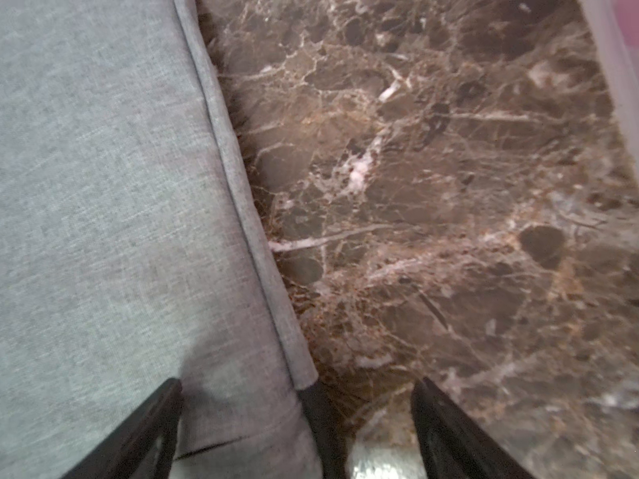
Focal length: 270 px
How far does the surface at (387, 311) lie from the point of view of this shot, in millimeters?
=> approximately 121mm
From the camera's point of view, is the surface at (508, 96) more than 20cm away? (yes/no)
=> no
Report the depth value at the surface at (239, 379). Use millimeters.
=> approximately 97mm
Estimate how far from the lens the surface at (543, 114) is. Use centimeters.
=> approximately 12cm
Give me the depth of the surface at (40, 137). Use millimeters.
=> approximately 102mm
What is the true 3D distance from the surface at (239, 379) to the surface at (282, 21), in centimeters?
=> approximately 16cm
